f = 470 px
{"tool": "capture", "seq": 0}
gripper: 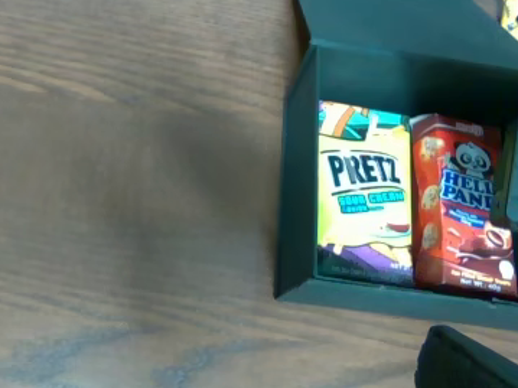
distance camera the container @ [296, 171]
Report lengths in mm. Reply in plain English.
Its depth is about 360 millimeters.

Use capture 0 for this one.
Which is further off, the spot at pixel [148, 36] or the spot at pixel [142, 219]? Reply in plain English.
I'd go with the spot at pixel [148, 36].

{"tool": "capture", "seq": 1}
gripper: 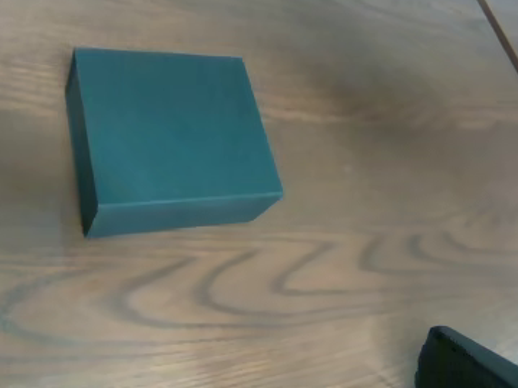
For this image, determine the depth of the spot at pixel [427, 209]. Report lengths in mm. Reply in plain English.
I'd say 737 millimeters.

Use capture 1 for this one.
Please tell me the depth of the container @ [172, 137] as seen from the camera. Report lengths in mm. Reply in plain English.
473 millimeters or so.

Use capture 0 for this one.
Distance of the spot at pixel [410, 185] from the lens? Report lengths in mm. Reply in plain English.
It's 383 millimeters away.

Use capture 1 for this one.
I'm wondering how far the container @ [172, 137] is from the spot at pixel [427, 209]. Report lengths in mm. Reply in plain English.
437 millimeters

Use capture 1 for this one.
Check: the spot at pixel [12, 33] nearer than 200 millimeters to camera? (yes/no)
No.

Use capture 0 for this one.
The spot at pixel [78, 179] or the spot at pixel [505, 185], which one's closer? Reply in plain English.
The spot at pixel [505, 185] is in front.

